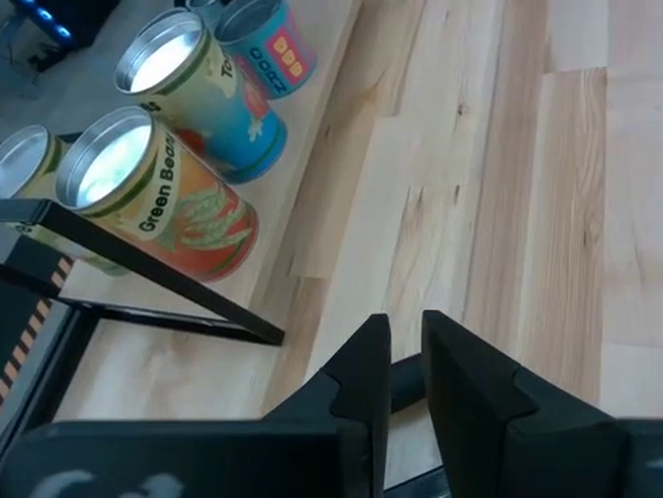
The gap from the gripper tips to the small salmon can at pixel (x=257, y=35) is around 11.6in.
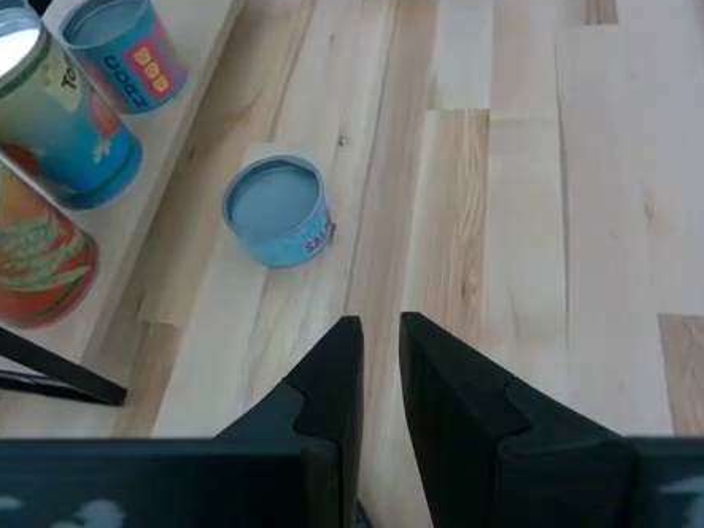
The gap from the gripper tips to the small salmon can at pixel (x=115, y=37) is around 11.8in.
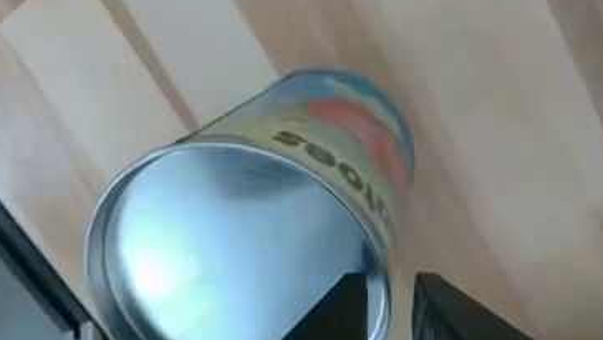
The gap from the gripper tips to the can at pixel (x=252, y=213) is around 1.4in.
